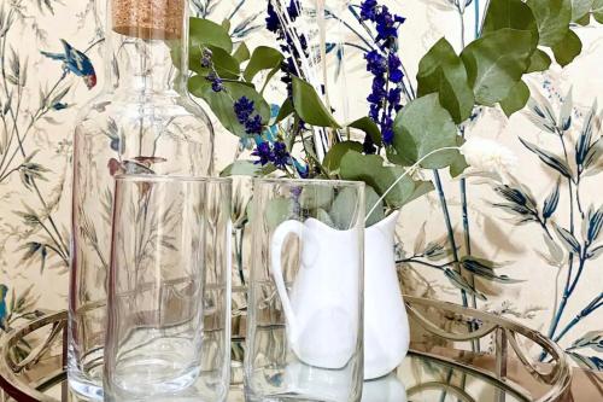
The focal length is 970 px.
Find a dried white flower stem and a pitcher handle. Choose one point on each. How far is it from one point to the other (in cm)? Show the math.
Dried white flower stem: pixel (407, 174), depth: about 81.1 cm
Pitcher handle: pixel (277, 269), depth: about 73.1 cm
Offset across the image: about 12.9 cm
Depth offset = 81.1 - 73.1 = 8.0 cm
Straight-line distance = sqrt(offset across the image^2 + depth offset^2) = sqrt(12.9^2 + 8.0^2) = 15.2 cm
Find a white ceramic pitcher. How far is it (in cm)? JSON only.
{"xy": [382, 302], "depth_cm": 81.4}
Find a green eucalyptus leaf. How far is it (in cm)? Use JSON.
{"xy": [379, 178], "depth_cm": 81.1}
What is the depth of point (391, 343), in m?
0.814
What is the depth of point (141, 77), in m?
0.873
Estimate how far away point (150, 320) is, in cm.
72.0
